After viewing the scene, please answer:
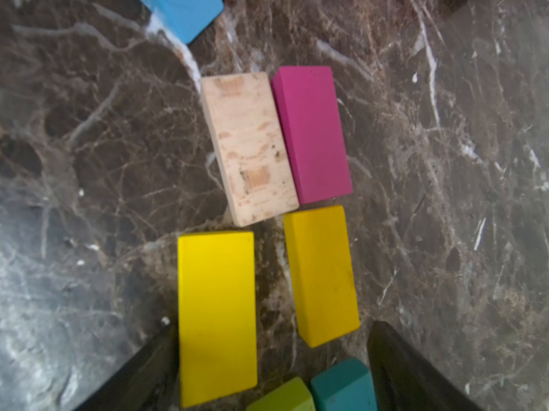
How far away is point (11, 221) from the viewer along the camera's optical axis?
0.08m

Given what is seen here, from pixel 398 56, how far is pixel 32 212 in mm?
206

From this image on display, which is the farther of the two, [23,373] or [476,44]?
[476,44]

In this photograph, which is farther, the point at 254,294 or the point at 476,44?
the point at 476,44

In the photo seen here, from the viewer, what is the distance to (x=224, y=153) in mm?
96

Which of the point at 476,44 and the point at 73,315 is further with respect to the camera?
the point at 476,44

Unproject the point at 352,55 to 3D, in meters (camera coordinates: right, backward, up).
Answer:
(0.047, -0.138, 0.084)

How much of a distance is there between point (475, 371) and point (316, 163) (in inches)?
7.51

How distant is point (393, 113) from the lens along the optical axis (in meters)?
0.15

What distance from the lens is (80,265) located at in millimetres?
89

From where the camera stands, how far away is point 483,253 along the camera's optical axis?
0.574 ft

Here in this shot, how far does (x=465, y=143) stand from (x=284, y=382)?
0.20 m

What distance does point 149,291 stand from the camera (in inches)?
3.82

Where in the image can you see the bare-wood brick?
[250, 150]

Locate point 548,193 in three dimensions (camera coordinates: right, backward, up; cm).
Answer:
(25.4, -21.1, 1.0)

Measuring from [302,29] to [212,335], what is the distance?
0.486ft

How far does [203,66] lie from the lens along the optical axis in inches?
4.24

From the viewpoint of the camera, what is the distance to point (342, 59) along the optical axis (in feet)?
0.44
